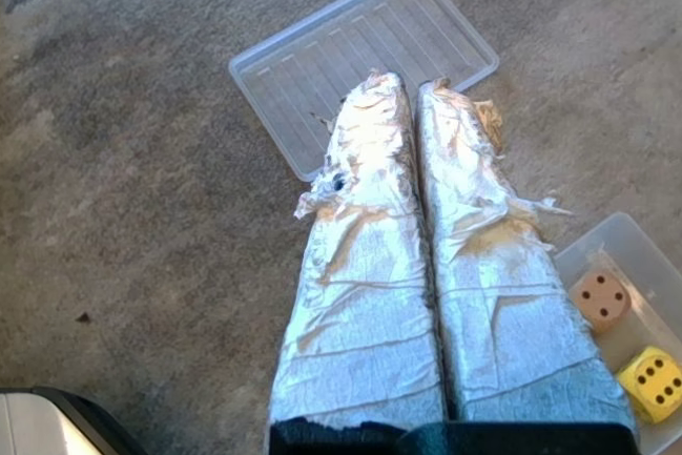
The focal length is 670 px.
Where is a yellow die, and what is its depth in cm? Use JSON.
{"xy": [653, 383], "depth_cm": 58.9}
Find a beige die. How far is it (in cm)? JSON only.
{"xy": [601, 301], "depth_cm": 62.0}
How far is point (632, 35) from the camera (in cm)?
79.5
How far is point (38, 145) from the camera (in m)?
0.783
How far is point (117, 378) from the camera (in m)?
0.672
